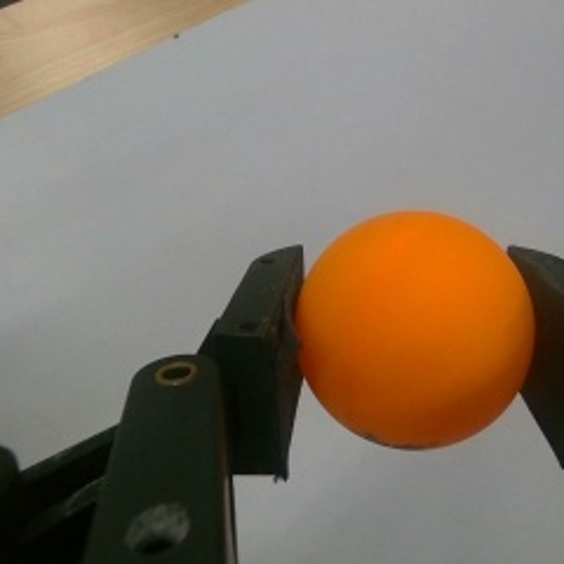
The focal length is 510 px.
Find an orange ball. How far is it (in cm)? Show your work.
Pixel: (417, 323)
Opposite edges: (299, 330), (532, 330)
Size in the image = 532 - 299 = 233 px
Actual size ~ 4.0 cm
Depth = focal length * actual size / size in the image = 510 * 4.0 / 233 = 8.8 cm
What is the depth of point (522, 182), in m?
0.294
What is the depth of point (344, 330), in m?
0.084
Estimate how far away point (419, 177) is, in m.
0.286
